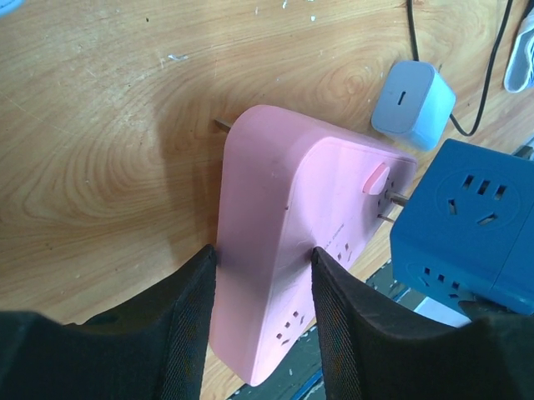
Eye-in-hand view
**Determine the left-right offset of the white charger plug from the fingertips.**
Right by 0.082m.

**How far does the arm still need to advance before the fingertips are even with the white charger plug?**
~0.090m.

